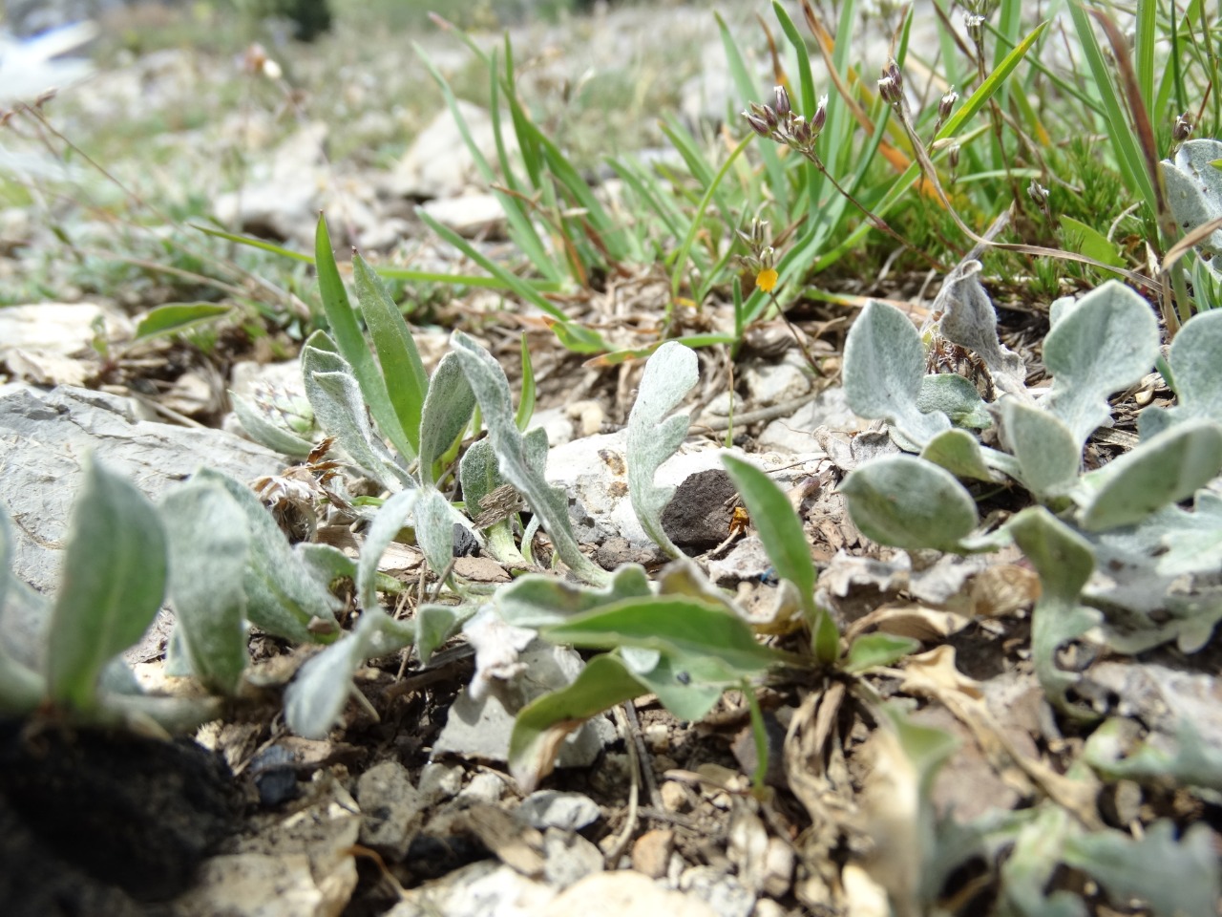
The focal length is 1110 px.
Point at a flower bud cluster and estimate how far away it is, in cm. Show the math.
Location: (787, 122)
Edge pixels: (743, 112), (821, 131)
Size in the image = sqrt((821 - 743)^2 + (131 - 112)^2) = 80 px
Real size ≈ 1.4 cm
Depth = focal length * real size / size in the image = 1110 * 1.4 / 80 = 19.4 cm
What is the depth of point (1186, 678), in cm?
14.1
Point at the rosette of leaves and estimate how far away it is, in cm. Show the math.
Location: (668, 609)
Edge pixels: (529, 785), (764, 474)
Size in the image = sqrt((764 - 529)^2 + (785 - 474)^2) = 390 px
Real size ≈ 5.2 cm
Depth = focal length * real size / size in the image = 1110 * 5.2 / 390 = 14.8 cm
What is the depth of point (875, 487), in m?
0.148
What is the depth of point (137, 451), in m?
0.223
